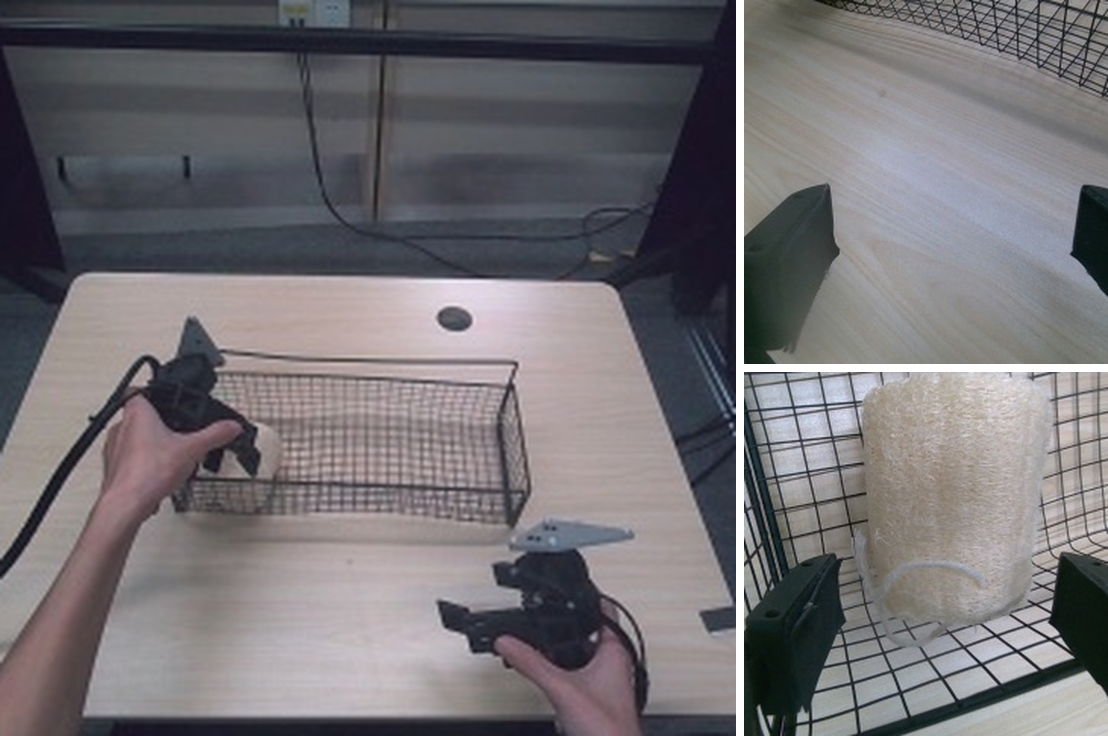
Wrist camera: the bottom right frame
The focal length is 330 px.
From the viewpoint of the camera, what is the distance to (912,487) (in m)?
0.084

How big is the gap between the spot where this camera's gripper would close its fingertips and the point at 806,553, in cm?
6.7

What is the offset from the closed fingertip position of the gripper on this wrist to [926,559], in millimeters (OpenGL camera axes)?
(-6, 6, 12)

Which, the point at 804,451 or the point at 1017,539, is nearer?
the point at 1017,539

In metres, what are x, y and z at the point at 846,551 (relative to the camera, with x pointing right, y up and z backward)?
(-0.037, 0.001, -0.151)

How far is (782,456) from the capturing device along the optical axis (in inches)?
5.28

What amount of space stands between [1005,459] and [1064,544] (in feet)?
0.414

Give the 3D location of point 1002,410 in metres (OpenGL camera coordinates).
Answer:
(0.021, 0.039, -0.090)

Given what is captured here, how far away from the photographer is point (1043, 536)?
18.4cm

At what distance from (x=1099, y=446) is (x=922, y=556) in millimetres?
141

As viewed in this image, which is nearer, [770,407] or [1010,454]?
[1010,454]

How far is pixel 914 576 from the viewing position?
10.4 cm

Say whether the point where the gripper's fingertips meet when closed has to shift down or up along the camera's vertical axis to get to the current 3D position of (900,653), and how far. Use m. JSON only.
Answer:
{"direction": "down", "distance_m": 0.044}

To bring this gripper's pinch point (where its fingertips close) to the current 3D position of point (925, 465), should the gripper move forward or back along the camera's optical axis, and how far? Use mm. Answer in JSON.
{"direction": "back", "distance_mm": 32}

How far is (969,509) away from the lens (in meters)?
0.083

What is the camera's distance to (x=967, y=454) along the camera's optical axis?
0.260 feet

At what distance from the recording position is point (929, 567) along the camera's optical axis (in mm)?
102

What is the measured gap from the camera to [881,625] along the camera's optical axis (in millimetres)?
165

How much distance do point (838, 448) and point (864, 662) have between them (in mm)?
104

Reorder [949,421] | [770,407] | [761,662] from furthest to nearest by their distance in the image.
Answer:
[770,407]
[949,421]
[761,662]

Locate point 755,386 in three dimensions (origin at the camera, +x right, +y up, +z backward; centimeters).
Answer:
(-6.7, 6.6, -12.6)

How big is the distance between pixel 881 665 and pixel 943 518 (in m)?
0.110

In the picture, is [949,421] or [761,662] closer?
[761,662]

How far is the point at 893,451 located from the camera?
88mm

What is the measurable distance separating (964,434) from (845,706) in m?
0.147

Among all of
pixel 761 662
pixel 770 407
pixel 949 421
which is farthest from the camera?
pixel 770 407
